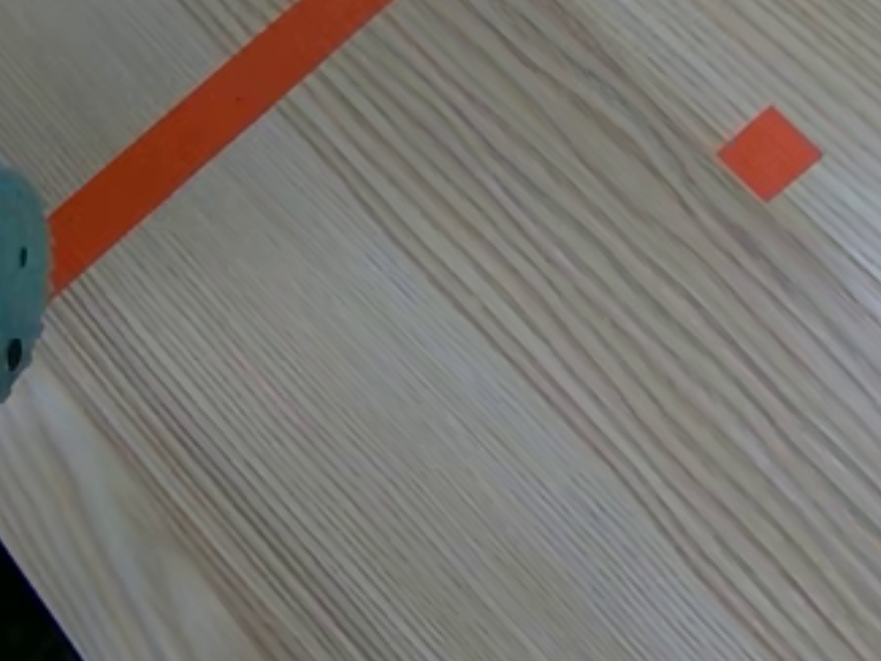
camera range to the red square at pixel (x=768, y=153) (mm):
275
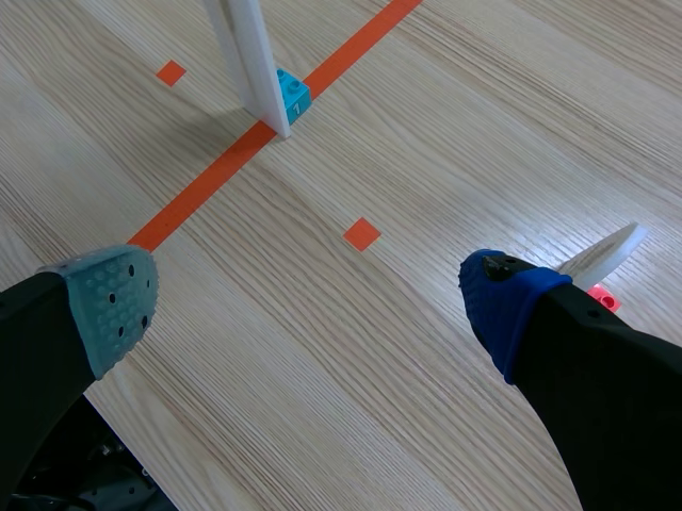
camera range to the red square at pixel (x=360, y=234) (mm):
300
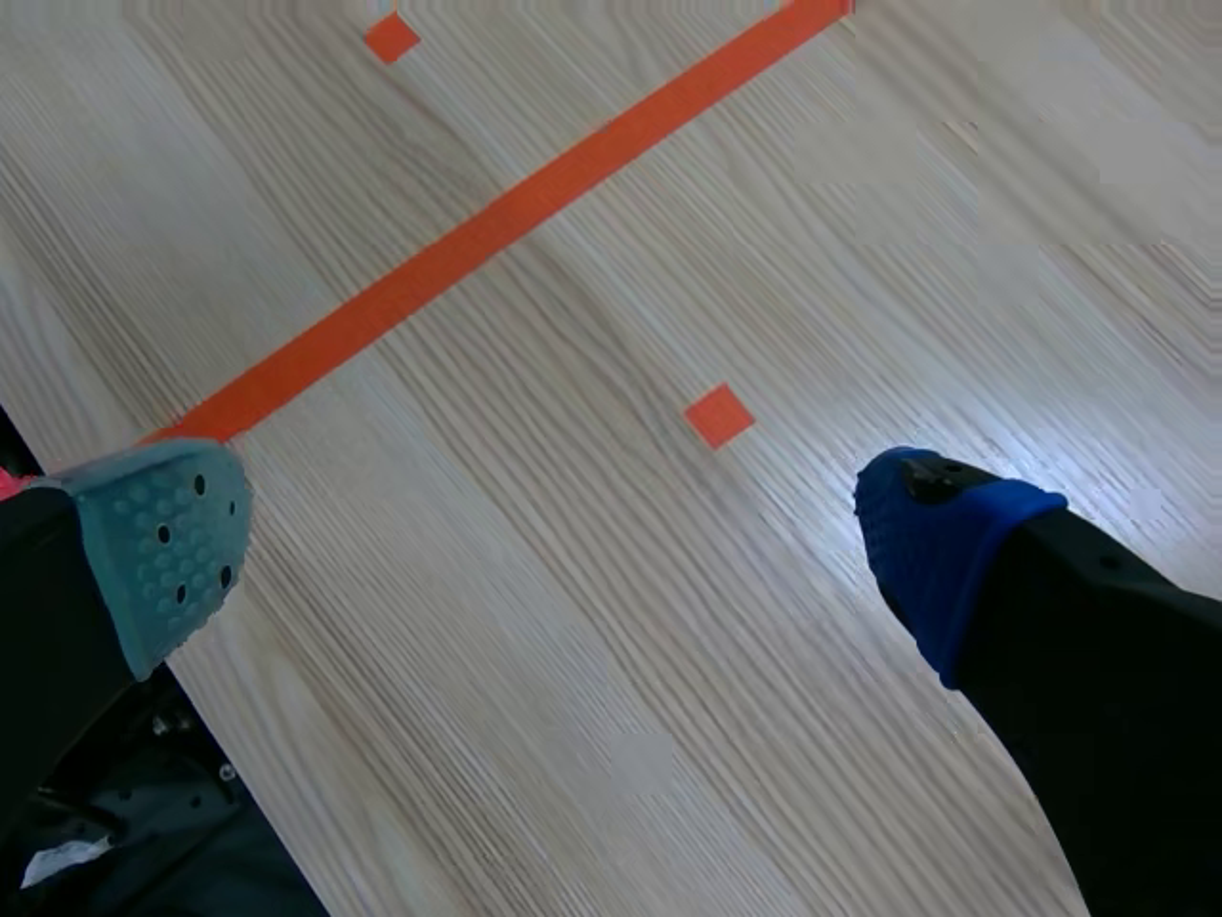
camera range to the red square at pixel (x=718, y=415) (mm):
282
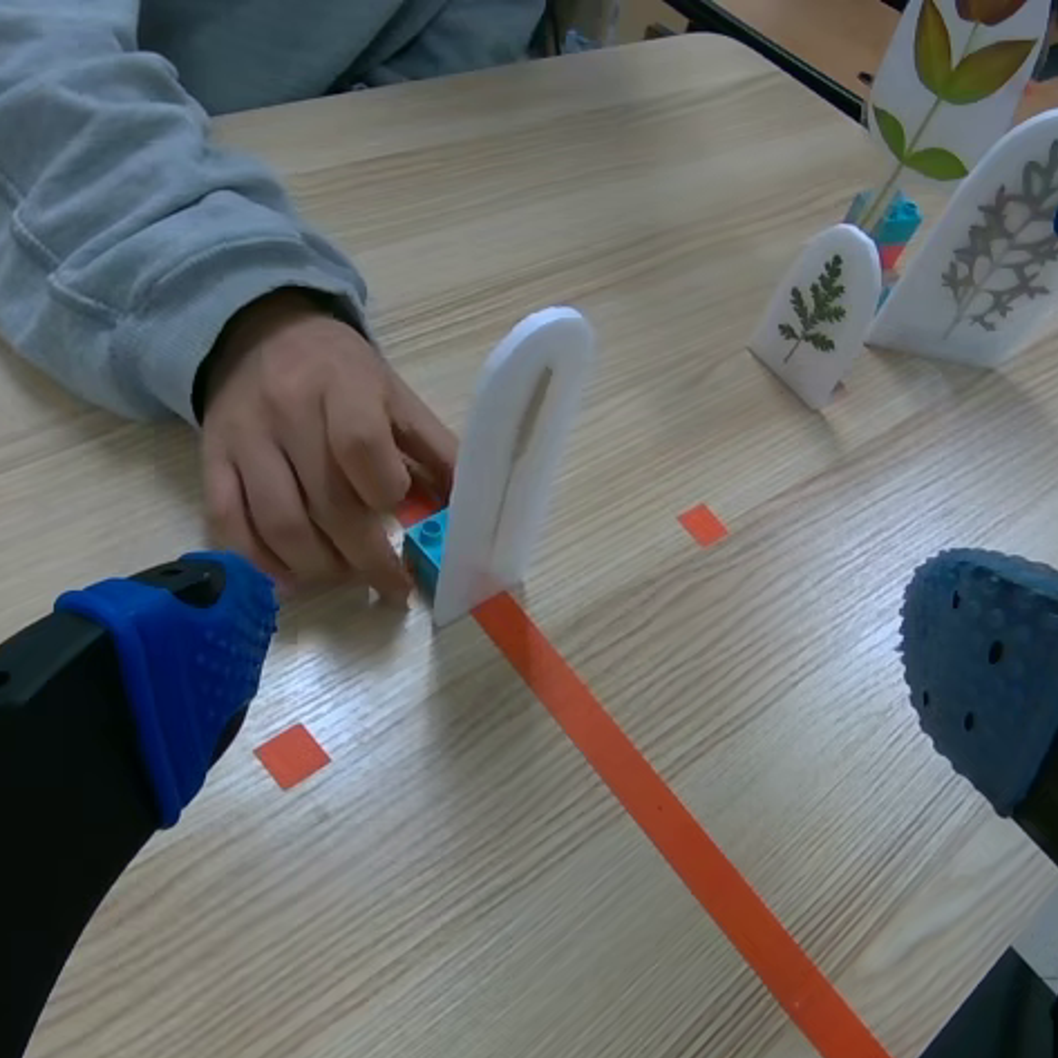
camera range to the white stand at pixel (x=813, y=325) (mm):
464
